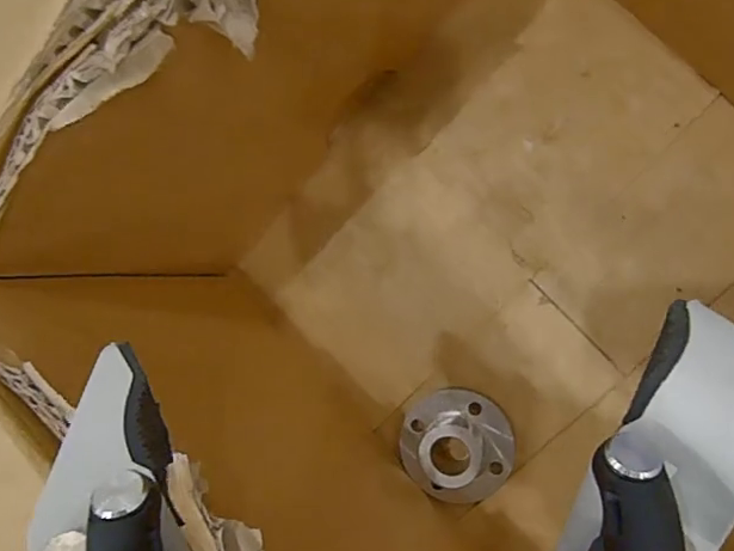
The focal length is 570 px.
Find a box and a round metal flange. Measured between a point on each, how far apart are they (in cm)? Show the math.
Box: at (293, 176), depth ≈ 28.7 cm
Round metal flange: at (457, 434), depth ≈ 27.6 cm
Difference in the image plane ≈ 15.0 cm
Depth difference = 28.7 - 27.6 = 1.1 cm
Distance = √(difference in the image plane² + depth difference²) = √(15.0² + 1.1²) = 15.0 cm
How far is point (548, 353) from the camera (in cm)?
27.4
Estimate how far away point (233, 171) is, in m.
0.248
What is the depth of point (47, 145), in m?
0.169
